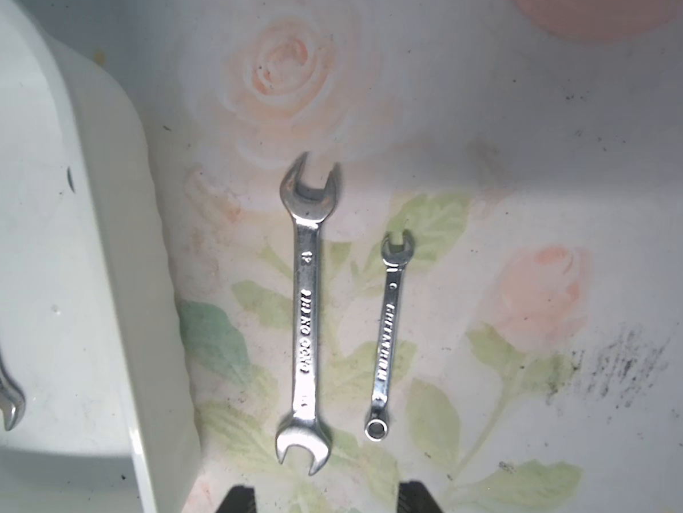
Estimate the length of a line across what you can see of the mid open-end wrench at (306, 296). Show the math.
Physical size ~ 12.5 cm
Edge pixels: (302, 447), (309, 187)
Size in pixels = sqrt((309 - 302)**2 + (447 - 187)**2) = 260 px
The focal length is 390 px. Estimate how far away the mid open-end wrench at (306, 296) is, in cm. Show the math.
Depth = focal length * physical size / size in pixels = 390 * 12.5 / 260 = 18.8 cm
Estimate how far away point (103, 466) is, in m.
0.229
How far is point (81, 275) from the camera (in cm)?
20.5
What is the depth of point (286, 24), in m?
0.169
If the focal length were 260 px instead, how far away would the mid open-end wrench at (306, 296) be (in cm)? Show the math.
Depth = focal length * physical size / size in pixels = 260 * 12.5 / 260 = 12.5 cm
